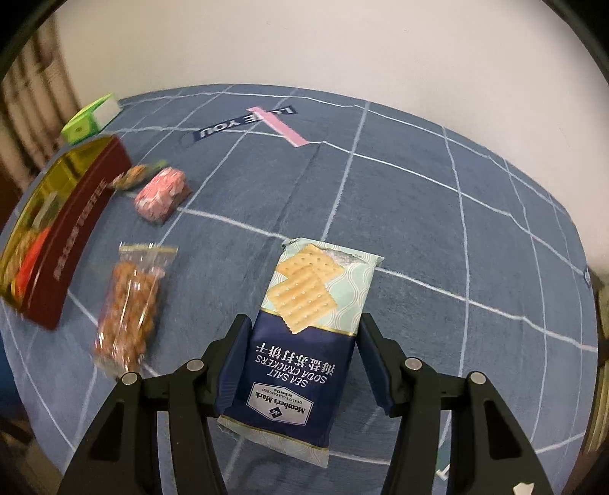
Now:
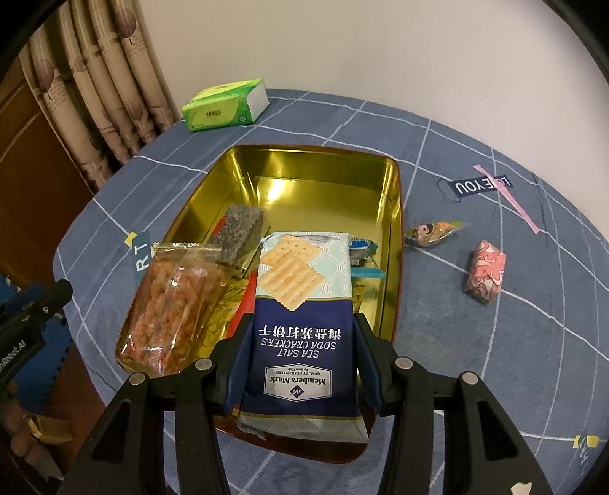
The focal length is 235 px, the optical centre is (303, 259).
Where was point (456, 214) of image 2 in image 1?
[177, 157]
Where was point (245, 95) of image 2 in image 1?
[92, 112]
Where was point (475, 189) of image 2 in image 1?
[223, 127]
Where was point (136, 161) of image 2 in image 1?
[40, 175]
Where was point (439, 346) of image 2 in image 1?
[105, 264]
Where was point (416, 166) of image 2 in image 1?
[173, 129]
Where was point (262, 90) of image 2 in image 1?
[112, 103]
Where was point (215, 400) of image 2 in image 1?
on the gripper
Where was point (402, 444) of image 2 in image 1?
on the gripper
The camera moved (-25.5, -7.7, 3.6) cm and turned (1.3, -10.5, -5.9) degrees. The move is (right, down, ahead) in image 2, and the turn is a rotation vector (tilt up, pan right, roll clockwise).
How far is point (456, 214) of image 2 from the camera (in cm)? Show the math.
Same point in image 1: (177, 157)
Lens distortion: too large to triangulate
Depth ≈ 21.4 cm
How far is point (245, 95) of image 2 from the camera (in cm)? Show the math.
Same point in image 1: (92, 112)
Lens distortion: too large to triangulate
Depth ≈ 29.5 cm
